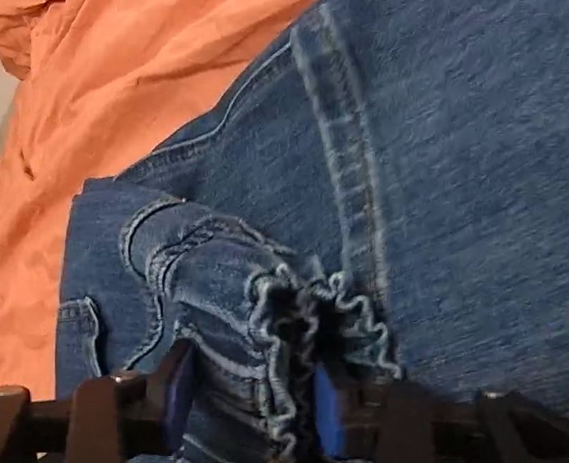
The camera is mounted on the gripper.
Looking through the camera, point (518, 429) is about 8.1 centimeters away.
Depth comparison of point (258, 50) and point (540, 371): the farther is point (258, 50).
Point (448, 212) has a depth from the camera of 13.5 centimeters.
